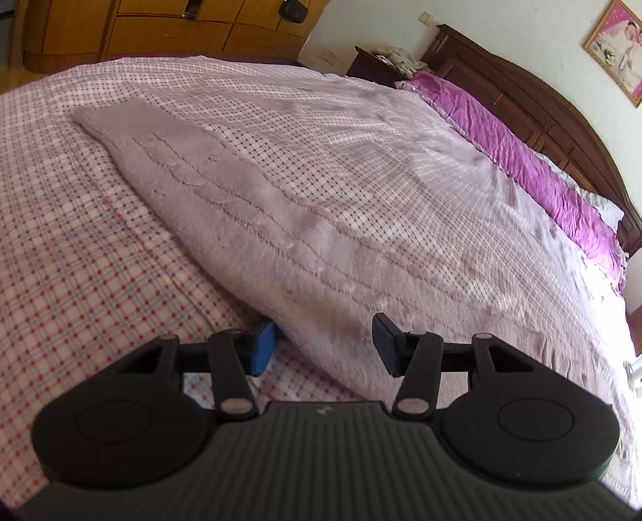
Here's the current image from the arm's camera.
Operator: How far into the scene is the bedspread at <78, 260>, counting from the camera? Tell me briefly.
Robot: It's 0.115 metres away.
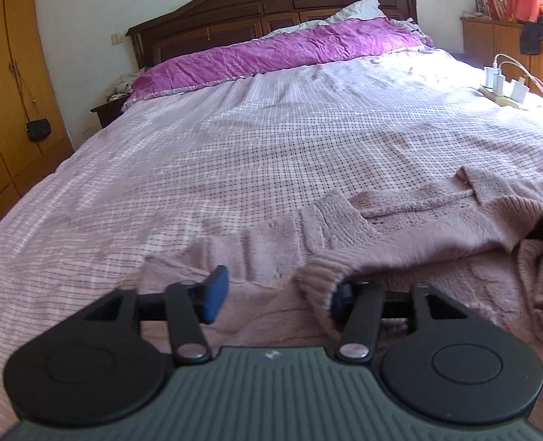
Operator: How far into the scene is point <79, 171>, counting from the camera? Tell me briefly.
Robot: It's 0.533 metres away.
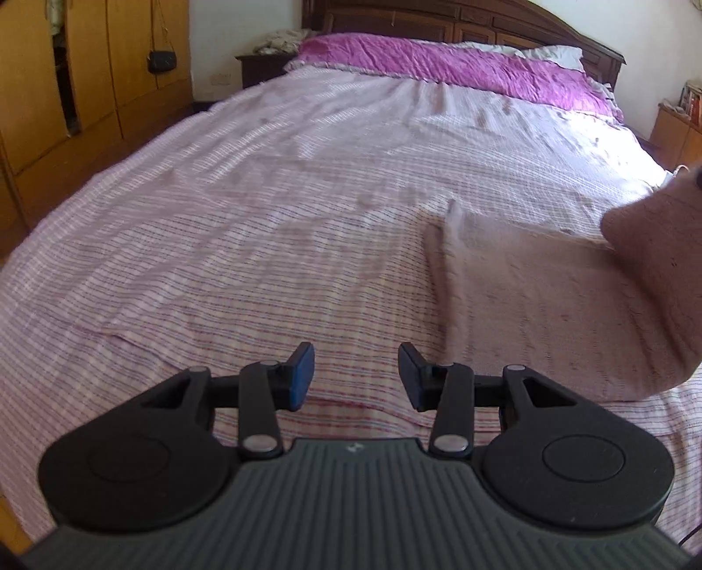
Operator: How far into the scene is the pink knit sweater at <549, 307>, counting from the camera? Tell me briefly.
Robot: It's 0.277 metres away.
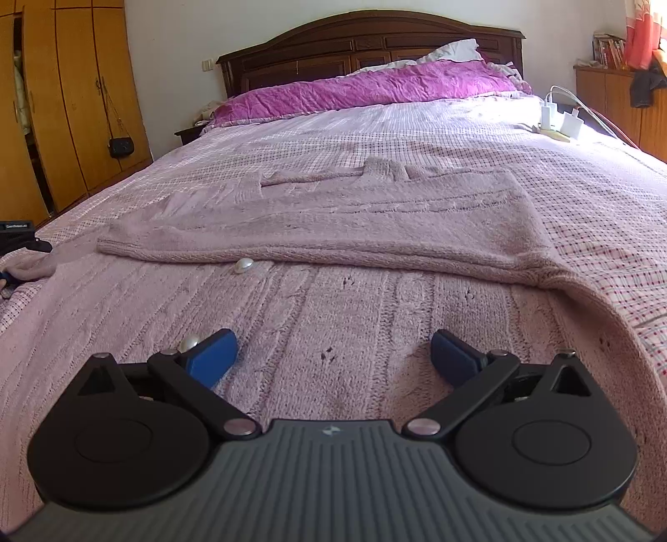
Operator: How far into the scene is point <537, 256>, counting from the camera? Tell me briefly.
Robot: It's 0.158 metres away.
